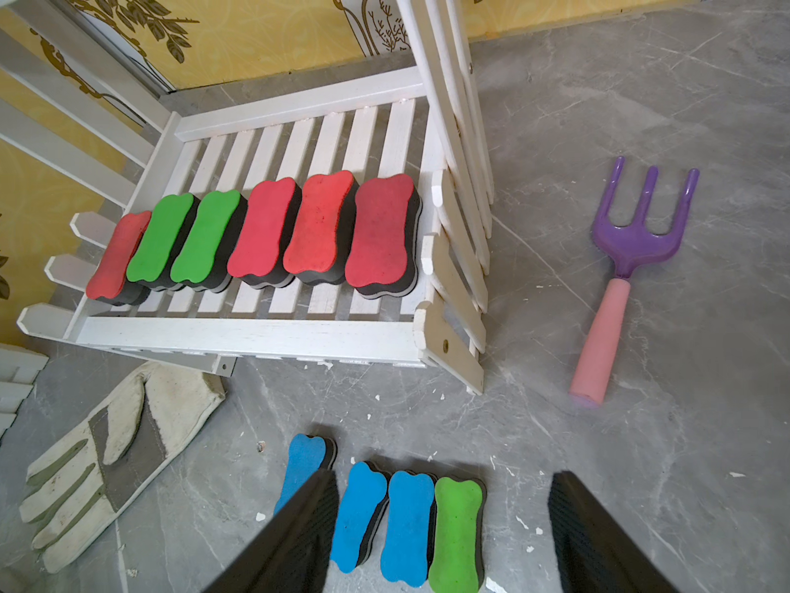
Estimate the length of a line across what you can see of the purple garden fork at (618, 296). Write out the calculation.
Real size ~ 21.4 cm
Edges: (588, 406), (655, 166)
Apparent size = sqrt((655 - 588)**2 + (406 - 166)**2) = 249 px
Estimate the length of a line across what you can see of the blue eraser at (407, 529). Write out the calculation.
Real size ~ 3.3 cm
Edges: (387, 527), (428, 531)
Apparent size = sqrt((428 - 387)**2 + (531 - 527)**2) = 41 px
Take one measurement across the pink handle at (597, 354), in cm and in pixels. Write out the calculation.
Real size ~ 10.3 cm
Edges: (584, 403), (619, 278)
Apparent size = sqrt((619 - 584)**2 + (403 - 278)**2) = 130 px
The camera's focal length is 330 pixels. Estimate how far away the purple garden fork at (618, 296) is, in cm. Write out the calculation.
Distance from the camera = focal length * real size / apparent size = 330 * 21.4 / 249 = 28.4 cm
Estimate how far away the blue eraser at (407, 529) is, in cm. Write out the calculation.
Distance from the camera = focal length * real size / apparent size = 330 * 3.3 / 41 = 26.6 cm
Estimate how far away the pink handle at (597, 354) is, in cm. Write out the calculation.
Distance from the camera = focal length * real size / apparent size = 330 * 10.3 / 130 = 26.1 cm
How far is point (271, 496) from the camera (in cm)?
31.7
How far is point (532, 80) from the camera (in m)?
0.41
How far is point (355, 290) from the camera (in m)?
0.21
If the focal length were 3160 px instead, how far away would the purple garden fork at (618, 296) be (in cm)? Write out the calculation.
Distance from the camera = focal length * real size / apparent size = 3160 * 21.4 / 249 = 271.6 cm
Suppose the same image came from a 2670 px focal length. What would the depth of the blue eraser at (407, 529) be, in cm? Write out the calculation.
Distance from the camera = focal length * real size / apparent size = 2670 * 3.3 / 41 = 214.9 cm
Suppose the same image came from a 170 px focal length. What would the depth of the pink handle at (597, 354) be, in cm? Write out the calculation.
Distance from the camera = focal length * real size / apparent size = 170 * 10.3 / 130 = 13.5 cm
